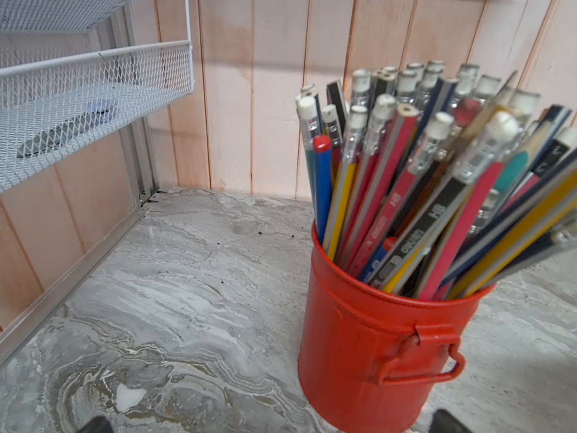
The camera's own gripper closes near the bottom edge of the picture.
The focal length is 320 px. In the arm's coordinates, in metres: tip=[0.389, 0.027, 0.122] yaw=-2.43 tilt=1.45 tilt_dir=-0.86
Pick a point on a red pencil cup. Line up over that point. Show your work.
Red pencil cup: at (365, 358)
Spot straight below the gripper: below the image
Gap right in the image ~ 0.047 m
Gap up in the image ~ 0.053 m
Image right, in the arm's axes = (cos(yaw), sin(yaw)) = (cos(-2.43), sin(-2.43)) = (-0.757, -0.653)
Image up, in the arm's axes = (-sin(yaw), cos(yaw)) = (0.653, -0.757)
Move = gap right * image right + gap up * image up = 0.047 * (-0.757, -0.653) + 0.053 * (0.653, -0.757) = (-0.001, -0.071) m
Goal = tip + move = (0.389, 0.027) + (-0.001, -0.071) = (0.388, -0.044) m
Distance to move = sqrt((-0.001)**2 + (-0.071)**2) = 0.071 m
Lined up before the move (within 0.02 m)? 0.071 >= 0.02, so no
